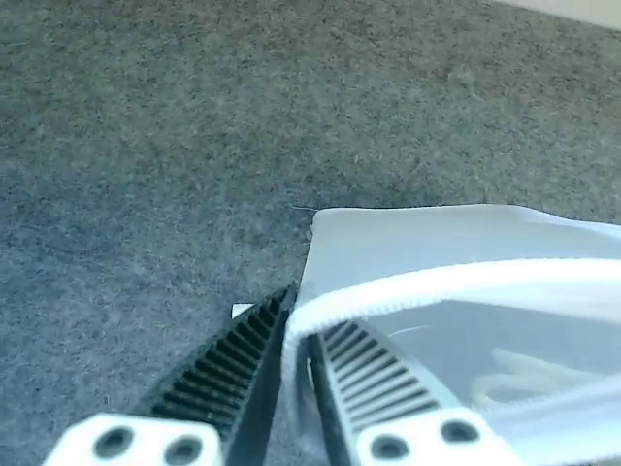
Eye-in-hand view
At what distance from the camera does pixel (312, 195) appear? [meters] 0.285 m
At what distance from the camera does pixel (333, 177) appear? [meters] 0.291 m
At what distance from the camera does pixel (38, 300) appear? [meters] 0.242 m
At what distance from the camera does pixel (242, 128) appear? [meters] 0.291 m
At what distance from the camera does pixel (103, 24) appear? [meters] 0.300 m
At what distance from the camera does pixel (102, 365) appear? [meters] 0.238 m
